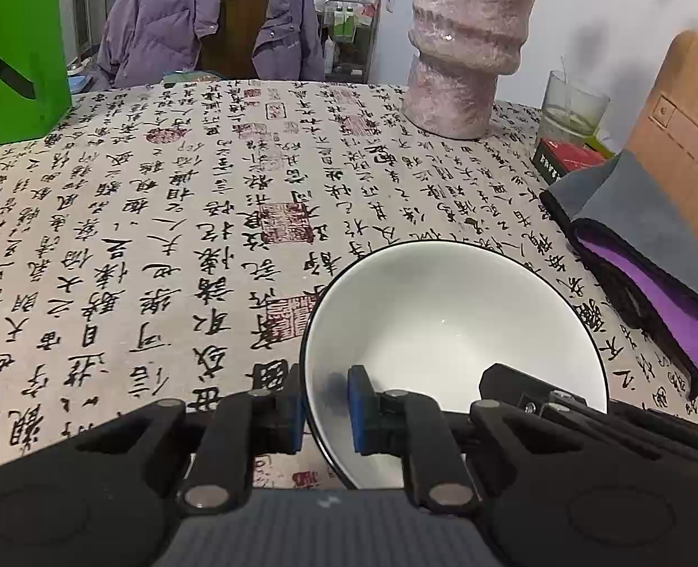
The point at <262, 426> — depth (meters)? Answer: 0.094 m
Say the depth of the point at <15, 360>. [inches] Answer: 7.9 in
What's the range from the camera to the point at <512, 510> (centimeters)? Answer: 5.5 cm
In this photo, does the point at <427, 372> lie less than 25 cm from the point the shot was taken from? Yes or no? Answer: yes
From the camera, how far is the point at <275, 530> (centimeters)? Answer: 5.3 cm
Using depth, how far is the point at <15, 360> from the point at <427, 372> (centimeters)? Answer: 24.7 cm
